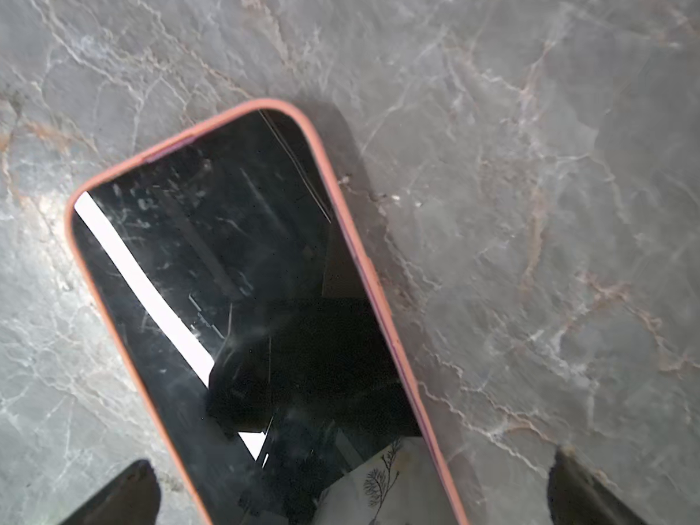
(1) What's the along-axis gap between the gripper tips and the salmon phone case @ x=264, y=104? In millimeters, please. Leave out the unit.
Solution: 47
(2) From the wrist camera, does the salmon phone case show up left or right of the gripper?
Solution: left
(3) Need the vertical delta between the gripper's pointing axis and the salmon phone case in gripper coordinates. In millimeters, please. Leave out the unit. Use signs: + is up.
Solution: 75
